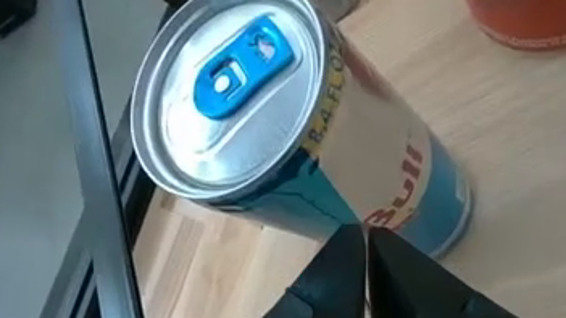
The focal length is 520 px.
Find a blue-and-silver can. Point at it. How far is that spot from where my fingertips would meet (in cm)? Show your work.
Where the fingertips would meet: pixel (365, 248), depth ≈ 11.0 cm
Blue-and-silver can: pixel (279, 118), depth ≈ 10.5 cm
Ahead = object depth − fingertip depth = 10.5 − 11.0 = -0.5 cm
Right of the fingertips ≈ -1.8 cm
Down from the fingertips ≈ -2.7 cm
Total distance = √(ahead² + right² + down²) = √((-0.5)² + (-1.8)² + (-2.7)²) = 3.3 cm
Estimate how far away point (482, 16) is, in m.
0.20
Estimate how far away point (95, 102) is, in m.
0.13
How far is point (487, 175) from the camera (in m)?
0.21
